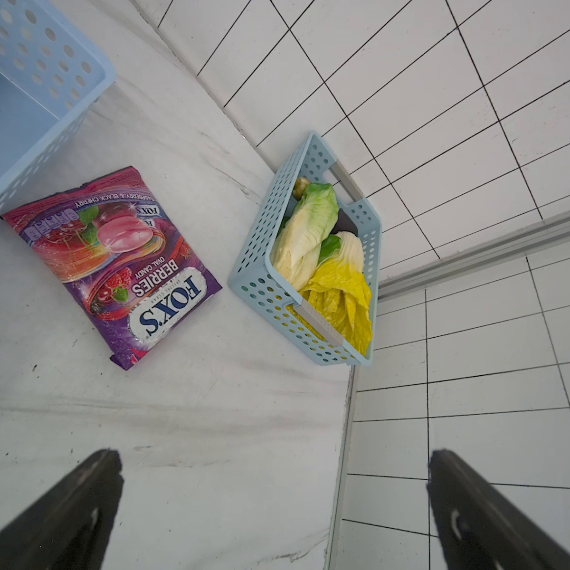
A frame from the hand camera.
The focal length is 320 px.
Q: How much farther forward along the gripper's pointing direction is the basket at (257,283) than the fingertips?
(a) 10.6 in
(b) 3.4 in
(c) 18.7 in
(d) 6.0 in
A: a
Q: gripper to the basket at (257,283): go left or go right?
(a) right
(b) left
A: b
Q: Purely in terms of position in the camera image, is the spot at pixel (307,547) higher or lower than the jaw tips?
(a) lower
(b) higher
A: a
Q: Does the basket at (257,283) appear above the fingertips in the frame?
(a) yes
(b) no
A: a
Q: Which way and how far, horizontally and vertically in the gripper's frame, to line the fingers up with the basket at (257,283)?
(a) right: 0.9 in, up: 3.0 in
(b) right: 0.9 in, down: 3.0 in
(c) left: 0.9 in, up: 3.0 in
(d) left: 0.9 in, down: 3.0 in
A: d
